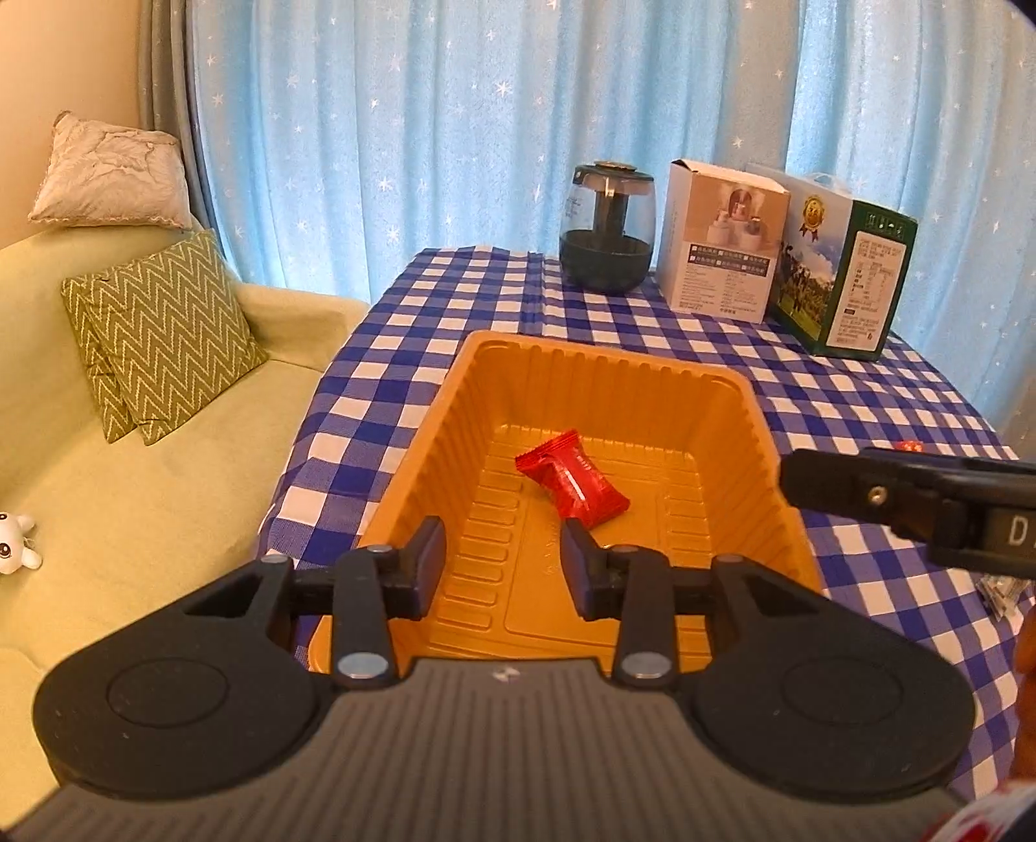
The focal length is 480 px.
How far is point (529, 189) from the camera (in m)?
0.840
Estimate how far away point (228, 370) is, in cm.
94.8
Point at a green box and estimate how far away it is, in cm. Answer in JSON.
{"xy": [843, 261], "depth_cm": 43.2}
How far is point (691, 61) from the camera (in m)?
0.657
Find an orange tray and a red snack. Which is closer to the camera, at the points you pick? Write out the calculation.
Orange tray: at (681, 440), depth: about 35.1 cm
Red snack: at (581, 492), depth: about 28.2 cm
Compare the depths: 28.2 < 35.1
Closer: red snack
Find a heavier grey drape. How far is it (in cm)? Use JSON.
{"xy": [170, 83], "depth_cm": 83.8}
